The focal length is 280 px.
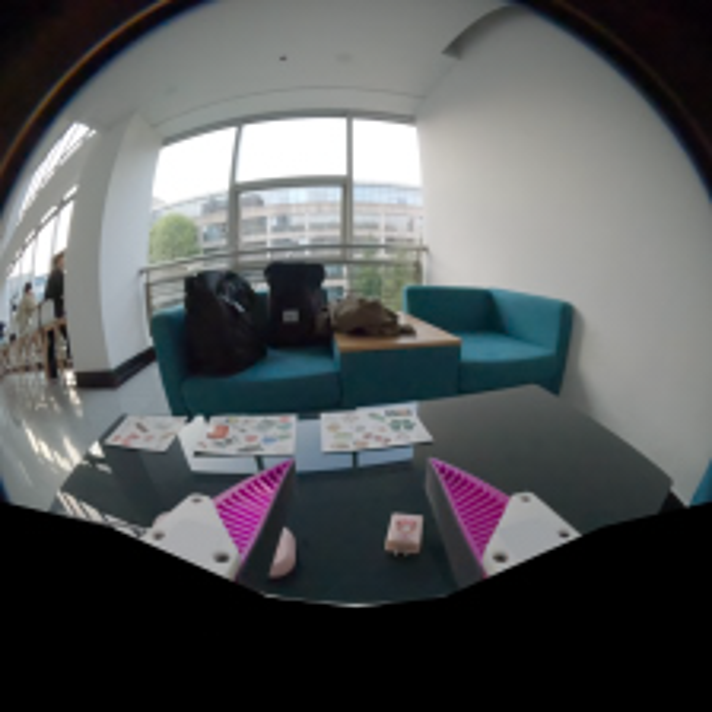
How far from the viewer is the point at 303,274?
1.34m

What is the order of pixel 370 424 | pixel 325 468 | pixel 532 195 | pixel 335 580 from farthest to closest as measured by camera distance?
pixel 532 195 → pixel 370 424 → pixel 325 468 → pixel 335 580

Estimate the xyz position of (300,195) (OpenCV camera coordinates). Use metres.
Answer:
(-0.640, -1.815, 2.746)

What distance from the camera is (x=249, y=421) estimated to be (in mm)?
575

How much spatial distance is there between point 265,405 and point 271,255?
7.846 feet

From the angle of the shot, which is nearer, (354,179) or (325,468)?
(325,468)

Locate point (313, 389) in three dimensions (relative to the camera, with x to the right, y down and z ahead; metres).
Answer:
(-0.149, 0.117, 0.942)

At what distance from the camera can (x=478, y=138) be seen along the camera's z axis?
58.09 inches

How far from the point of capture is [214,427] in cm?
53.6

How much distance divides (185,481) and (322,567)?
275 mm

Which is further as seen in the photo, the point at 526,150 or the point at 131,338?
the point at 131,338

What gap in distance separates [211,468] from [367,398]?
648 mm

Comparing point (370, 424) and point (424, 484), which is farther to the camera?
point (370, 424)

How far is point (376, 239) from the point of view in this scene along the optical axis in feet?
9.71

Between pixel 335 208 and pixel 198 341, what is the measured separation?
2565 mm

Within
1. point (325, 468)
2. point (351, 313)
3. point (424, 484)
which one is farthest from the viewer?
point (351, 313)

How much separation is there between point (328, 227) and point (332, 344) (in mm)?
2215

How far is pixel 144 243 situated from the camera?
7.817ft

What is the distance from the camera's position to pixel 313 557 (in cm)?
25.8

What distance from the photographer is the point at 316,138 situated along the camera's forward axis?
253.8 cm

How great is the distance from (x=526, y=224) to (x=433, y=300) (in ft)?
2.57

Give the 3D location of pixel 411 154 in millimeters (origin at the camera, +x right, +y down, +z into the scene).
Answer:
(679, -2484, 2719)

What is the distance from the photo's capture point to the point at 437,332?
114.8 centimetres
